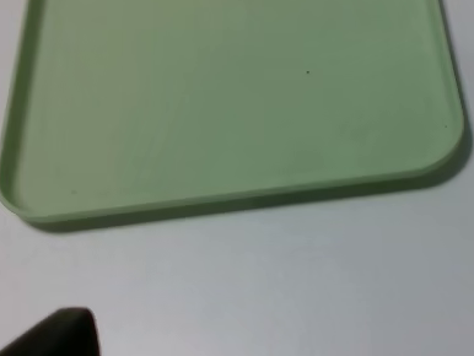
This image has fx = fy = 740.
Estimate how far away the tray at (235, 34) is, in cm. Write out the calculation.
Real size ~ 25.7 cm
Edge pixels: (20, 47), (447, 47)
Apparent size = 447 - 20 = 427 px
Depth = focal length * real size / apparent size = 740 * 25.7 / 427 = 44.5 cm
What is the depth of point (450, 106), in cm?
41.5
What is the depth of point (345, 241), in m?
0.385
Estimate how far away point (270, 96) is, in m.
0.428
